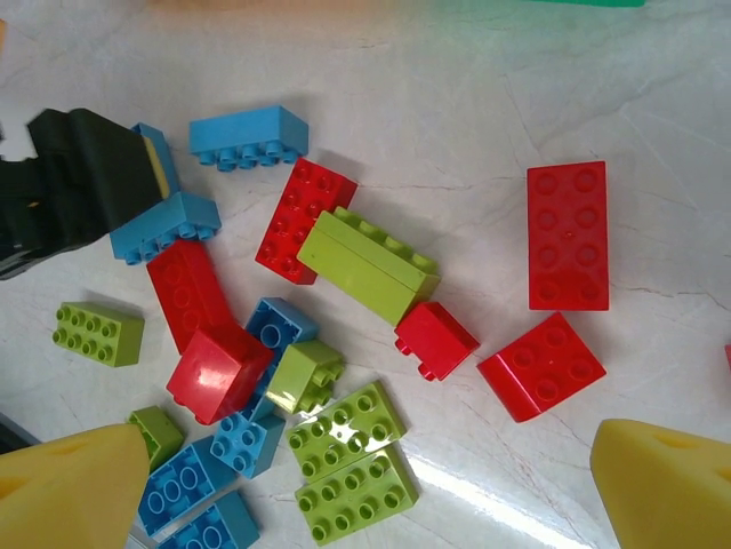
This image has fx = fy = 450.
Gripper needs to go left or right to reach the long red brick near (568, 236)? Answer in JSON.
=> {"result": "right"}
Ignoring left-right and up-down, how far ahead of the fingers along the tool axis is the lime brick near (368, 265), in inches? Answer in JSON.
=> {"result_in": 5}
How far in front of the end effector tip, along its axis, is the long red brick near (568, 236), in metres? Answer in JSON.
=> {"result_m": 0.11}
